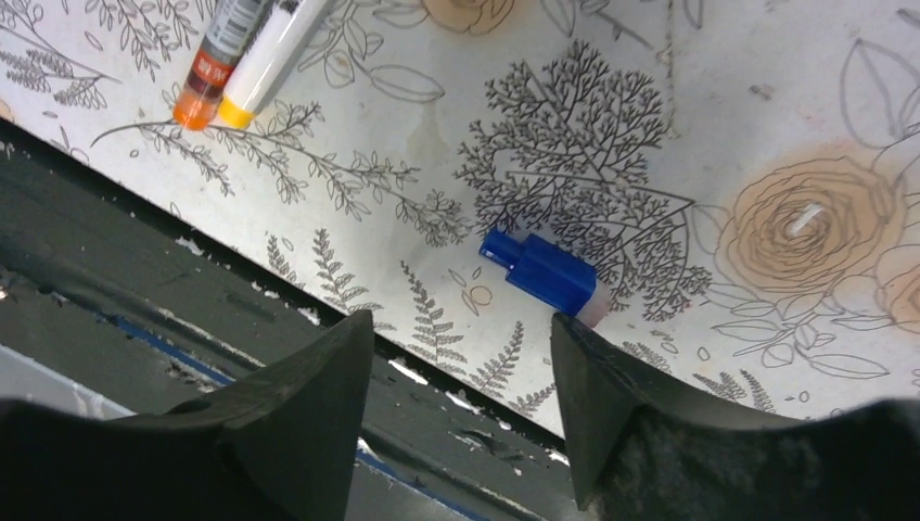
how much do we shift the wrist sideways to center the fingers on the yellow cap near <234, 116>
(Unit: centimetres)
6.2 cm left
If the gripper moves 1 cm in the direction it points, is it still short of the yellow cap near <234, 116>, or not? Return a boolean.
True
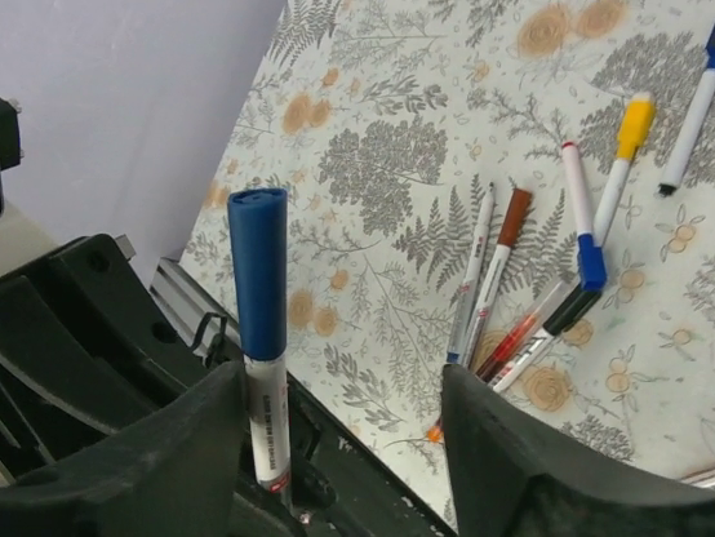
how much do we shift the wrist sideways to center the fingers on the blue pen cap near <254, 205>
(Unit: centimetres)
1.6 cm left
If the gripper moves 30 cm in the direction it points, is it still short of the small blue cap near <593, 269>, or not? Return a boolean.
False
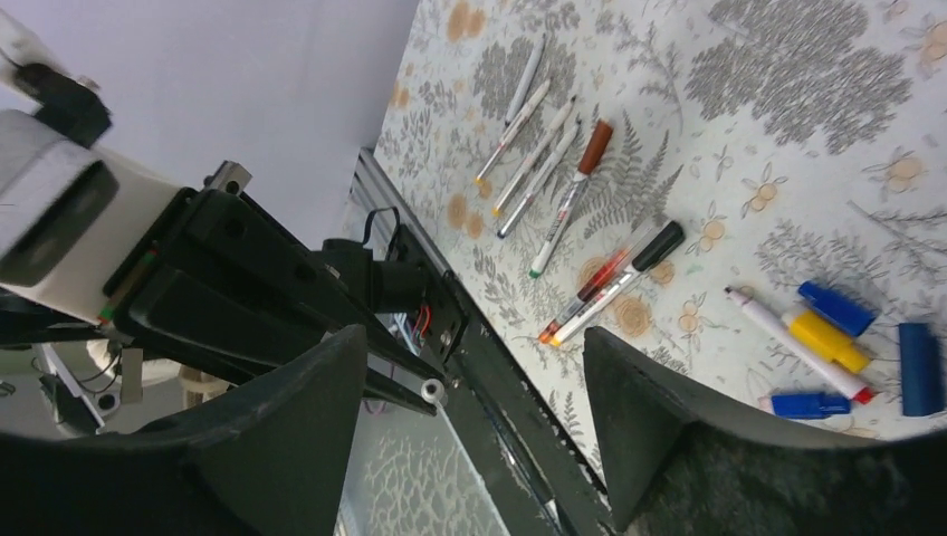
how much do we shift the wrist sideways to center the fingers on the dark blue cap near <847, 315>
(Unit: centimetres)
17.9 cm right
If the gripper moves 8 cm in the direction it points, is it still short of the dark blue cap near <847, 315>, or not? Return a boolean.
False
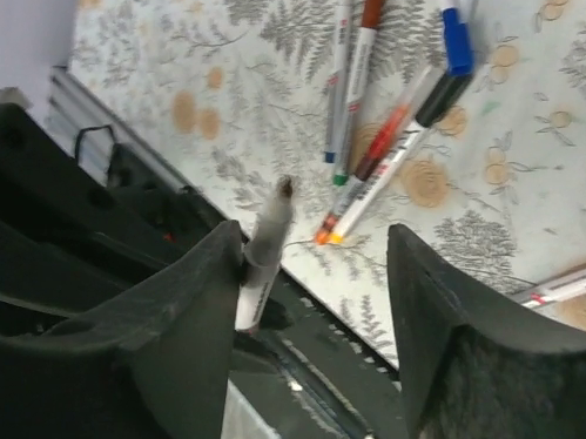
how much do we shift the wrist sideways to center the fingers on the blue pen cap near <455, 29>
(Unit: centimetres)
6.8 cm right
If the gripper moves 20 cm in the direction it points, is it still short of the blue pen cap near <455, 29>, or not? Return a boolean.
False
